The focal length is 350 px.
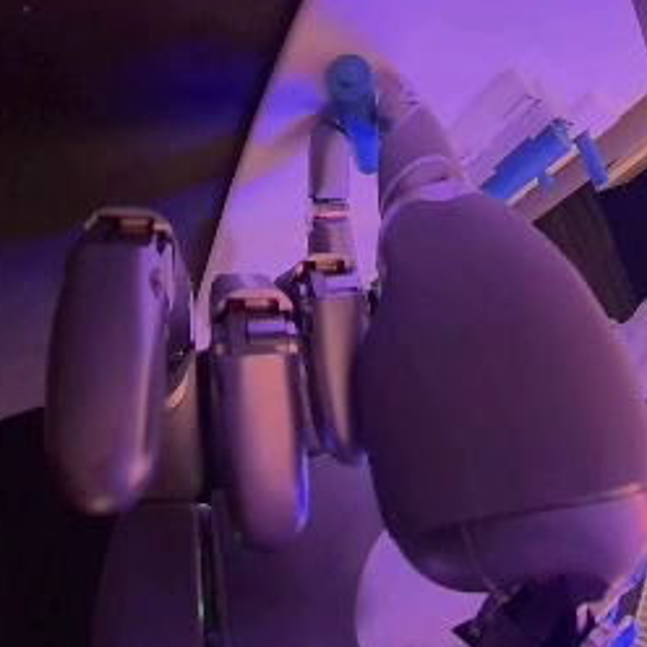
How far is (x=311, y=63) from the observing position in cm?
9.5

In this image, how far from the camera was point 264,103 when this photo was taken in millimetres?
104

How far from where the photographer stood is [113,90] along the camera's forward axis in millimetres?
79

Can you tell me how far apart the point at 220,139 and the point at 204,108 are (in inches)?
0.62

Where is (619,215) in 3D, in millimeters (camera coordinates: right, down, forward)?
(2289, -590, 2016)

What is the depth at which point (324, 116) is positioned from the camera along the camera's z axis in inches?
4.72

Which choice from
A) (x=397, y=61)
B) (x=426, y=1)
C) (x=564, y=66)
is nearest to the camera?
(x=426, y=1)

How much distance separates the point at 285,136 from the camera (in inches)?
4.83

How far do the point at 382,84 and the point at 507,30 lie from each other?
0.057 meters

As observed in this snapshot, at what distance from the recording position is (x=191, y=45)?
0.254ft

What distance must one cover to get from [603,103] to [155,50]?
12.51 inches

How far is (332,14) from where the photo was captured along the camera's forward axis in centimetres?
8.0

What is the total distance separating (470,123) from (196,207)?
13.7 cm

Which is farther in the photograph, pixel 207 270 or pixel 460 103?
pixel 207 270

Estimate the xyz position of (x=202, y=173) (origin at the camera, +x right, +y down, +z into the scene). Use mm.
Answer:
(-48, -44, 126)

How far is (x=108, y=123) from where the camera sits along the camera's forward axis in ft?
0.288

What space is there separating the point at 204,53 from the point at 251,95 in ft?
0.074

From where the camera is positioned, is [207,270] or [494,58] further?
[207,270]

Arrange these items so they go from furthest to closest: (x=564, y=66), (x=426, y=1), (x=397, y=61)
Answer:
(x=564, y=66), (x=397, y=61), (x=426, y=1)

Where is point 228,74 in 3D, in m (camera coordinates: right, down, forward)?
(-0.030, -0.057, 0.091)

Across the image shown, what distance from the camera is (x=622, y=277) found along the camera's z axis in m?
1.995

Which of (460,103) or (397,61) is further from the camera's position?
(460,103)
